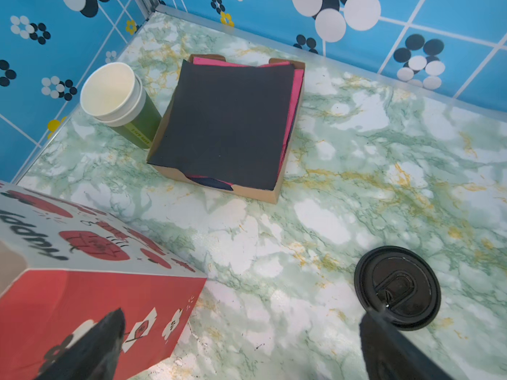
**What's the distance from the claw tips to the black lid?
[A] 6.8 centimeters
[B] 27.6 centimeters
[C] 55.7 centimeters
[D] 13.6 centimeters**
B

